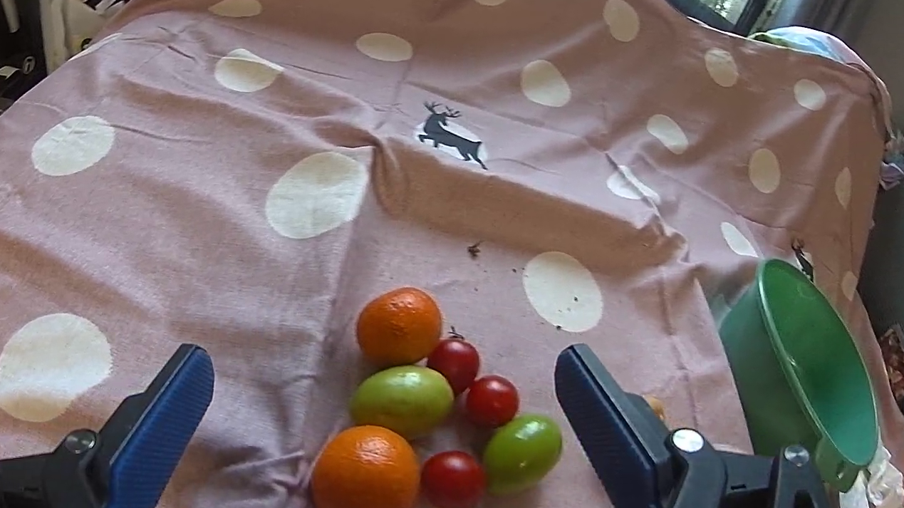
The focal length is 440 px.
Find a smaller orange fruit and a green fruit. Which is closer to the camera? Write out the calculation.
Smaller orange fruit: pixel (398, 326), depth ≈ 19.6 cm
Green fruit: pixel (407, 400), depth ≈ 17.6 cm
Compare the depths: 17.6 < 19.6
Closer: green fruit
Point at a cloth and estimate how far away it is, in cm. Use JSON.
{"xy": [371, 88], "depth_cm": 41.0}
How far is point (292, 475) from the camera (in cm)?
14.2
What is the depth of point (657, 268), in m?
0.307
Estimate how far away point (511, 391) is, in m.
0.201
